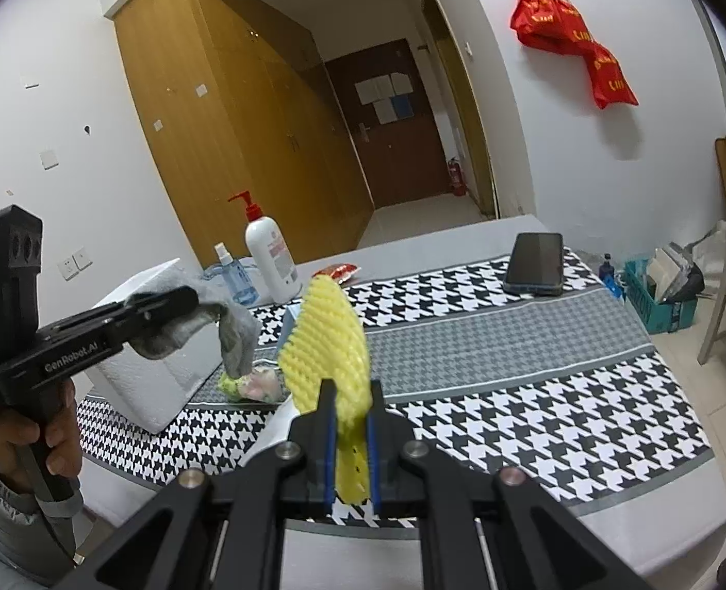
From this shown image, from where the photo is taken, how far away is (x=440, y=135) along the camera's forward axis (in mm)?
3393

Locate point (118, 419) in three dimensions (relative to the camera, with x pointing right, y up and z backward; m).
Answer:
(-0.388, -0.195, -0.362)

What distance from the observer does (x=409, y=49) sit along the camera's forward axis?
2870 millimetres

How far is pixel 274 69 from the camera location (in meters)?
1.83

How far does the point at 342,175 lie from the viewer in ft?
9.79

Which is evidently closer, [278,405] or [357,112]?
[278,405]

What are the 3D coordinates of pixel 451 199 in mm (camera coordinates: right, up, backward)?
(1039, 1115, -3470)

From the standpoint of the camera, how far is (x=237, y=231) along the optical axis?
1.63 metres

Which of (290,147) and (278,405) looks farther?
(290,147)

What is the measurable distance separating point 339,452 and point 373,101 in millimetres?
3992

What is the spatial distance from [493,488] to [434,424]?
7.15 inches

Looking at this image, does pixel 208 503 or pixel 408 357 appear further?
pixel 408 357

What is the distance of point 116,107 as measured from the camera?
113.1cm

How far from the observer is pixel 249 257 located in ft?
5.48

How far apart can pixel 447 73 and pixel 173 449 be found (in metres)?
2.93

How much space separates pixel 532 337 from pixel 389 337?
15.9 cm

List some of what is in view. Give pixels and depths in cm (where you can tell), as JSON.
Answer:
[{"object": "yellow foam net sleeve", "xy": [329, 338]}, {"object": "houndstooth cloth", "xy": [530, 420], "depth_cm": 20.6}, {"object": "blue mask", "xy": [293, 327]}, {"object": "phone", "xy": [535, 263], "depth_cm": 37.1}, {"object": "grey sock", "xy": [236, 332], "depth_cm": 20.2}, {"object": "green-pink packet", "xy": [251, 387], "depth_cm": 30.8}]

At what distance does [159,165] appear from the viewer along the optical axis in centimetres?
146.5
